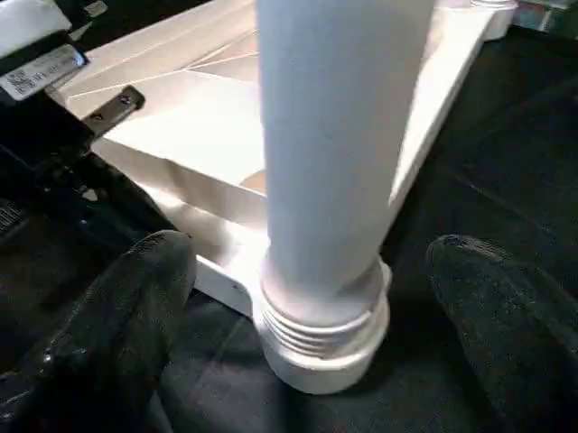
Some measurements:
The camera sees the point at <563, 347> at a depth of 2 in.
